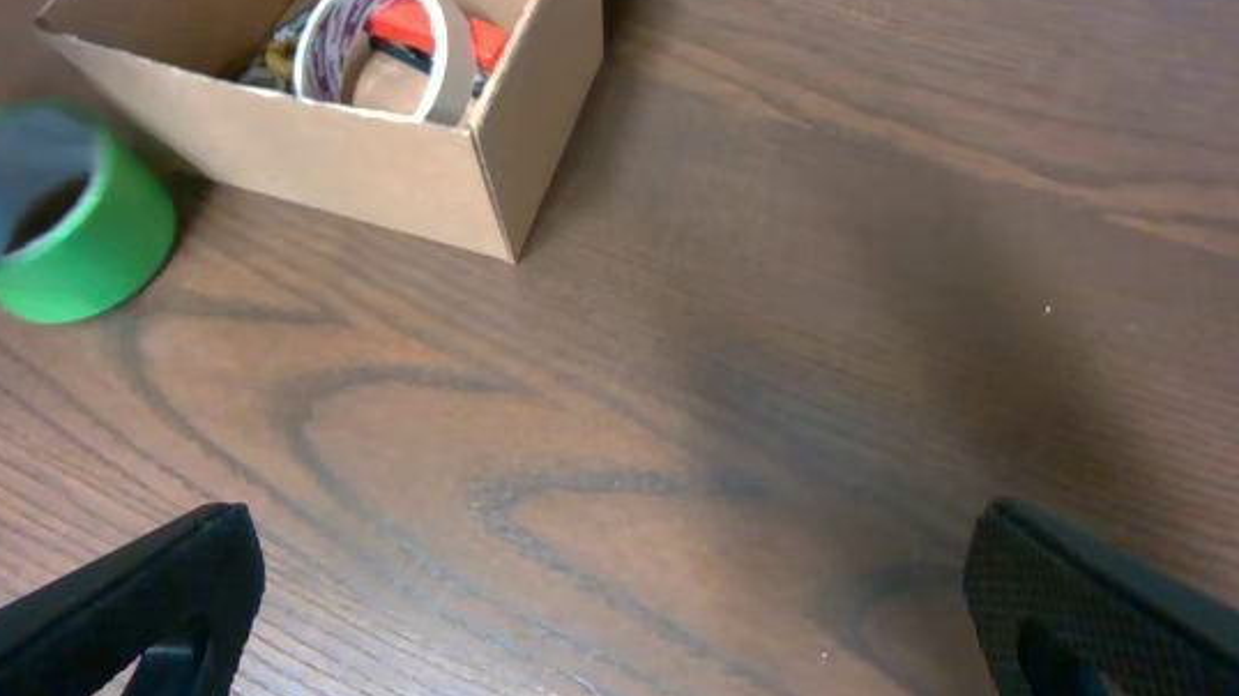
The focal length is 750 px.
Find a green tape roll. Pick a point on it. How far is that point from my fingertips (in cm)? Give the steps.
Where the fingertips would meet: at (606, 559), depth: about 9.5 cm
Green tape roll: at (100, 192), depth: about 30.8 cm
Ahead = object depth - fingertip depth = 30.8 - 9.5 = 21.3 cm
Right of the fingertips: about -21.1 cm
Down from the fingertips: about -7.3 cm
Straight-line distance = sqrt(ahead^2 + right^2 + down^2) = sqrt(21.3^2 + (-21.1)^2 + (-7.3)^2) = 30.9 cm
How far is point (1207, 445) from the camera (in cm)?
30.0
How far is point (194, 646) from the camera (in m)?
0.083
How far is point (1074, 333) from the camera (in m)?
0.324
